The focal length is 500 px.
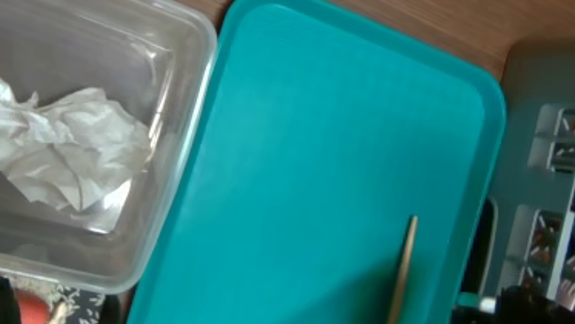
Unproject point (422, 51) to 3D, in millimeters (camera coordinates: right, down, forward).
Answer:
(128, -106, 478)

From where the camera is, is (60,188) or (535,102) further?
(535,102)

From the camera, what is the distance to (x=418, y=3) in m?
0.49

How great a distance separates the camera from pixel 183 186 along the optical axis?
41.7 centimetres

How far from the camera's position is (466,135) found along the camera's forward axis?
514 millimetres

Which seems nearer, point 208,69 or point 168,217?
point 208,69

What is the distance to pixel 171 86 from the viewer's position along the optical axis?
1.321ft

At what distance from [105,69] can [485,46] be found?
376 mm

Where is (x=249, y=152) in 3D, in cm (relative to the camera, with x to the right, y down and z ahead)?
(-3.3, -0.8, 43.5)

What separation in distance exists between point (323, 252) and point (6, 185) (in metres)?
0.27

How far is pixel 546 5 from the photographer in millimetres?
543

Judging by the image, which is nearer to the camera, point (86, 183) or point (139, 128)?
point (86, 183)

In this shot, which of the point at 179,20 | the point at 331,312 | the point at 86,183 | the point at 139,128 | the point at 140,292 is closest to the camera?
the point at 179,20

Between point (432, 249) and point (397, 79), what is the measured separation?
0.17 metres

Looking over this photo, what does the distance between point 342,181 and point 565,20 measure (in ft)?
1.04

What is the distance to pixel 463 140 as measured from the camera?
513 mm

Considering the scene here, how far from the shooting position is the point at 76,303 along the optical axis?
0.39 metres

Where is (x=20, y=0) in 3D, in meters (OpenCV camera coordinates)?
(-0.201, -0.121, 0.356)

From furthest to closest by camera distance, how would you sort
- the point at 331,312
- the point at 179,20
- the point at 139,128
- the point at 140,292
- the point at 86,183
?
the point at 331,312
the point at 140,292
the point at 139,128
the point at 86,183
the point at 179,20

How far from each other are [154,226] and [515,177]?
341mm

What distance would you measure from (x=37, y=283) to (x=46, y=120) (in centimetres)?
14.1

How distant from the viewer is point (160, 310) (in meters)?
0.42

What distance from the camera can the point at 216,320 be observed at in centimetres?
43.7
